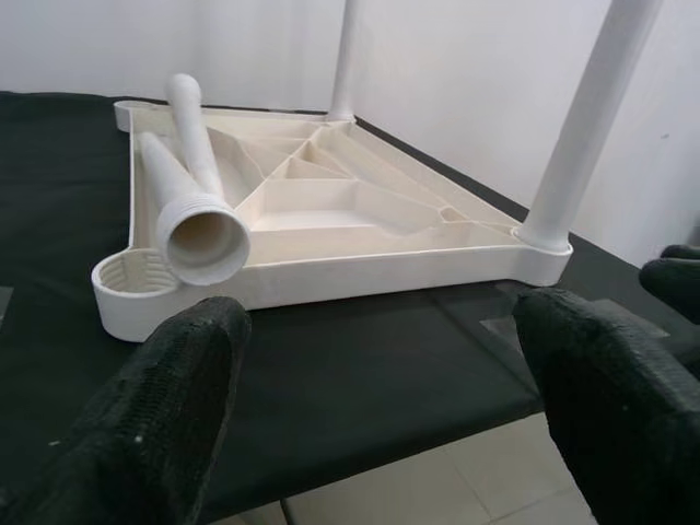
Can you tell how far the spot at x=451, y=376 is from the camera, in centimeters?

27.6 cm

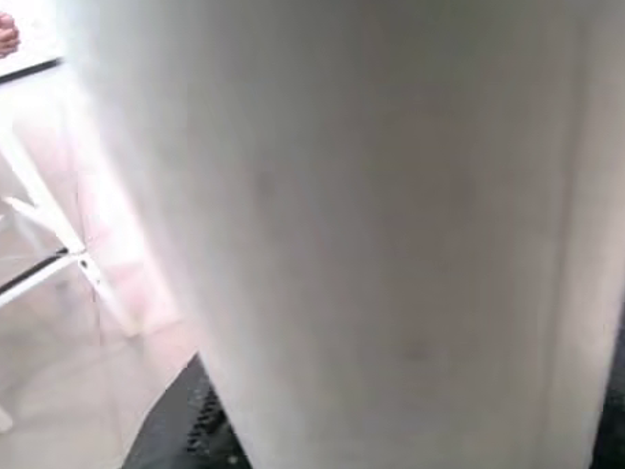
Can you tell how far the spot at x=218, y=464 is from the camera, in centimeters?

6.2 cm

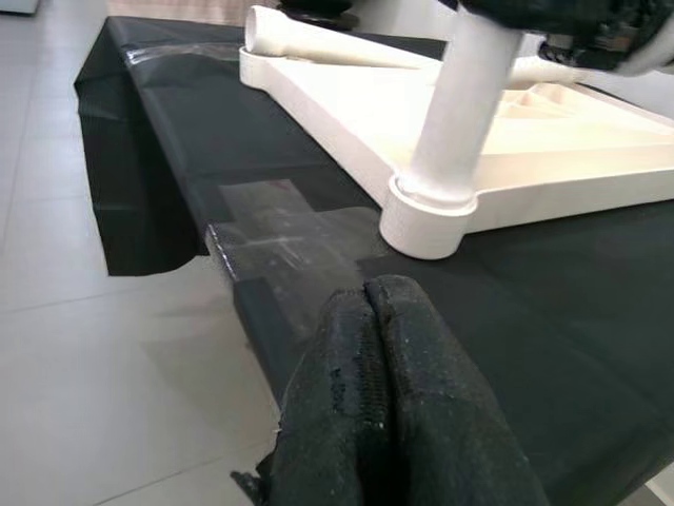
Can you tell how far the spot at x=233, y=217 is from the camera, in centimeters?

26.7 cm

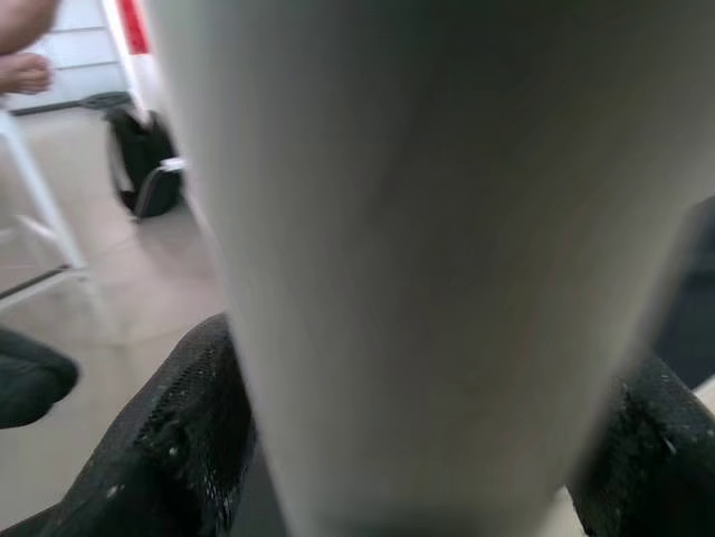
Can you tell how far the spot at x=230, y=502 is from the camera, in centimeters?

6.8 cm

